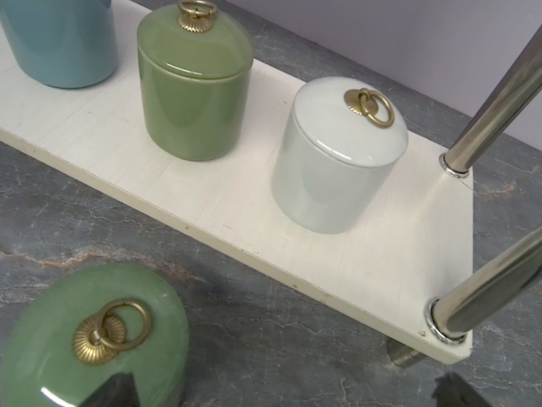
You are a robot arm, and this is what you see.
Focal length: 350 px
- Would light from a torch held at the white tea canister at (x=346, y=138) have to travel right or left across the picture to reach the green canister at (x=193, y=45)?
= left
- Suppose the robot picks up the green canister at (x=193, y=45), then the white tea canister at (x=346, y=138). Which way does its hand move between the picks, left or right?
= right
